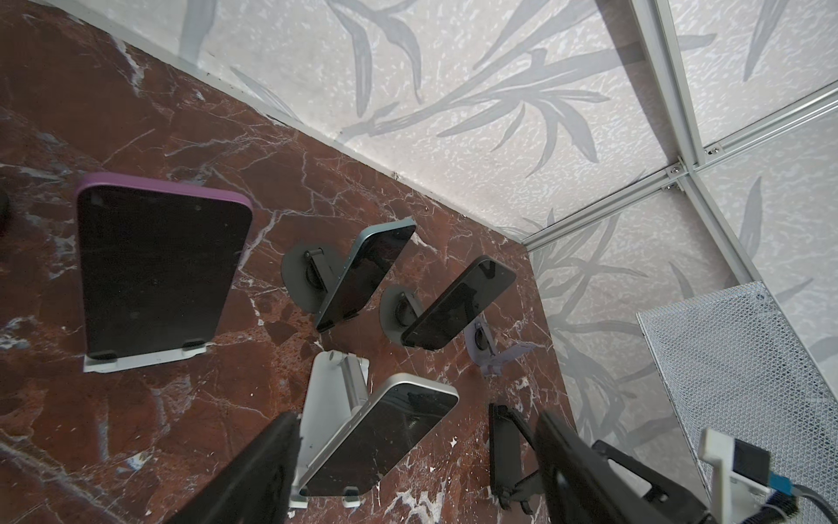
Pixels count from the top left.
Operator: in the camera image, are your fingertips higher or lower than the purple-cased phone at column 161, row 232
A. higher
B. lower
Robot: B
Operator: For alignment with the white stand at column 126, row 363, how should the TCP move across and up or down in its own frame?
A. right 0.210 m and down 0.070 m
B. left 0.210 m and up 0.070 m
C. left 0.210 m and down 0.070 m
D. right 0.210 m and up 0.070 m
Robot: C
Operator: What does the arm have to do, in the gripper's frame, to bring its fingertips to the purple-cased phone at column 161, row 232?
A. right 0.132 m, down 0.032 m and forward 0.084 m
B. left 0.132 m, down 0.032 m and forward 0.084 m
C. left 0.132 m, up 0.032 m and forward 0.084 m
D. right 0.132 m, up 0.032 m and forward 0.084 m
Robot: C
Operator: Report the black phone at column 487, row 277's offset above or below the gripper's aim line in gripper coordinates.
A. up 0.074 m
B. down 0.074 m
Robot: B
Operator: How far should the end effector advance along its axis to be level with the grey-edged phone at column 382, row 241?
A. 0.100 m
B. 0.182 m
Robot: B
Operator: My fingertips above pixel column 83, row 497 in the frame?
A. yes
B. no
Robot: A
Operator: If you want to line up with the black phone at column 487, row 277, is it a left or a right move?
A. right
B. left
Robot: A
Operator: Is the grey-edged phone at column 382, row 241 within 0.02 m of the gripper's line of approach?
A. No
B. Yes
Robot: A
